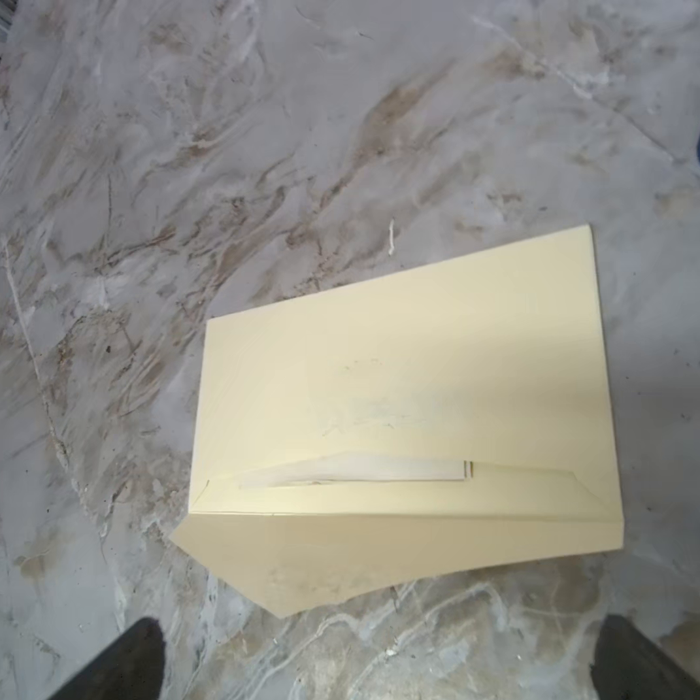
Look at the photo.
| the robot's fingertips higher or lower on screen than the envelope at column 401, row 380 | lower |
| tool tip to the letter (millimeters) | 114 |
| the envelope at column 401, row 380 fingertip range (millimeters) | 124 |
